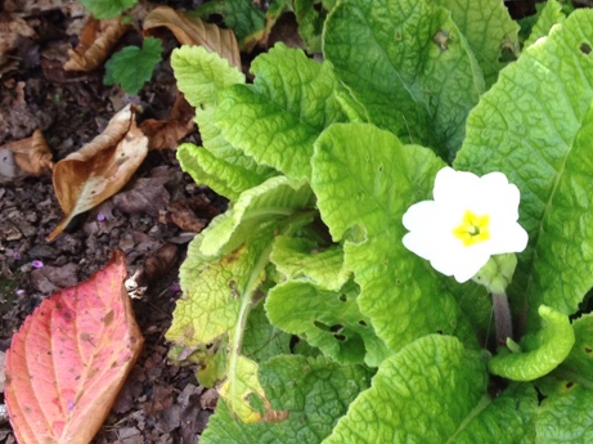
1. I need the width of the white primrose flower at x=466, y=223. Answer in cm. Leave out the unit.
3.0
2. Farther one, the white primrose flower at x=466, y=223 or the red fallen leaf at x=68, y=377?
red fallen leaf
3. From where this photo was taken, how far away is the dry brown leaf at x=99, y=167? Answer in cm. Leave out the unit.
51.9
